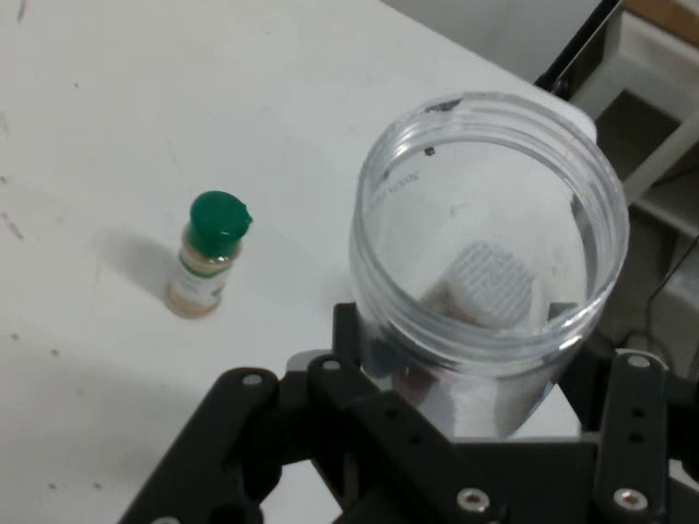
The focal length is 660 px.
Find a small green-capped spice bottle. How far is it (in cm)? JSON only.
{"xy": [220, 218], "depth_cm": 39.8}
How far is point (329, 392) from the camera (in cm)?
13.4
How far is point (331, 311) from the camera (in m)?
0.513
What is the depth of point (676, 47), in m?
1.169
